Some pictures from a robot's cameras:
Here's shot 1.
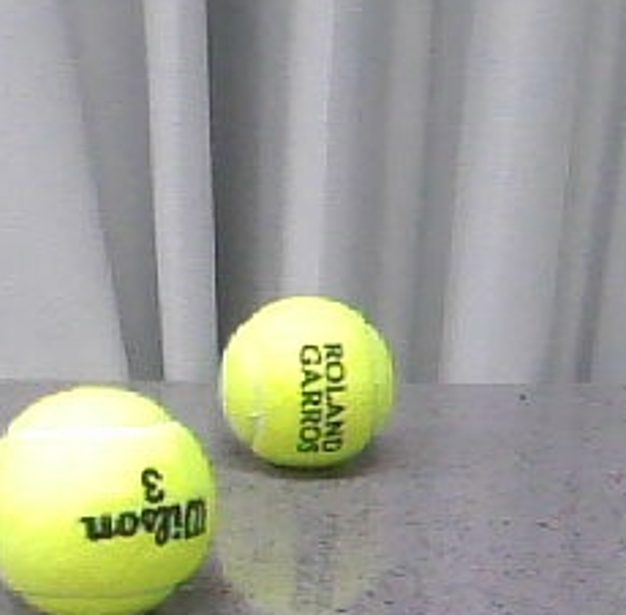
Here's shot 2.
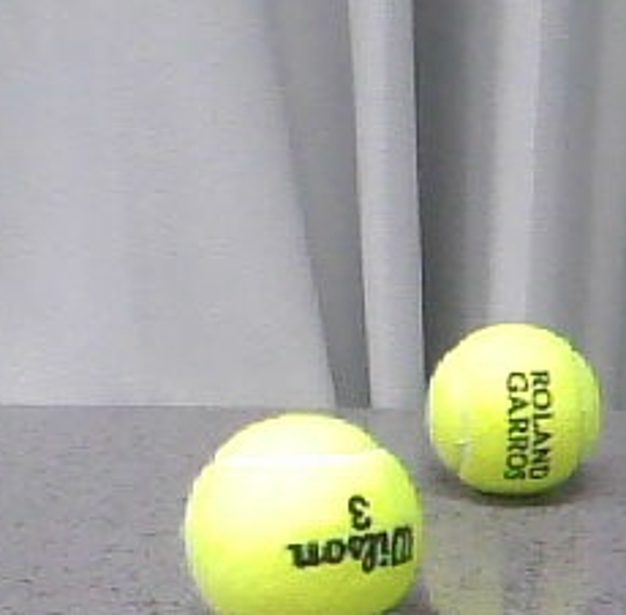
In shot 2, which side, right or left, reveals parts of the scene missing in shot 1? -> left
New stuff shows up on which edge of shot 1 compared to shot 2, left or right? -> right
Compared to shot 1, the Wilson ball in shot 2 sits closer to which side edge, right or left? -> right
